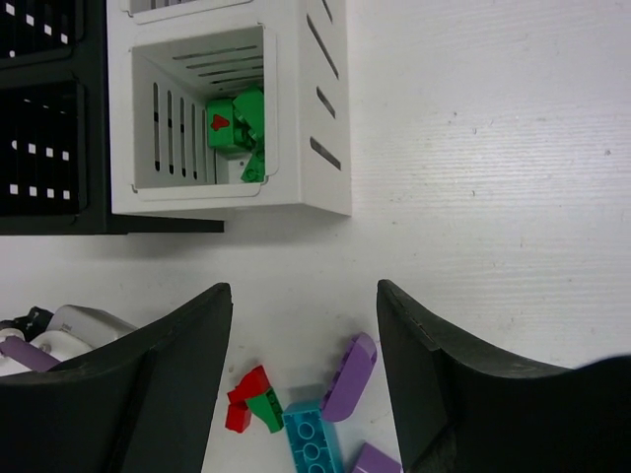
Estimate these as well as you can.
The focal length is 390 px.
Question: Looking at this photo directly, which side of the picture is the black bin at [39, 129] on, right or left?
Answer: left

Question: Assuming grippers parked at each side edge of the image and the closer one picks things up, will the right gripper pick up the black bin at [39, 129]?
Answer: no

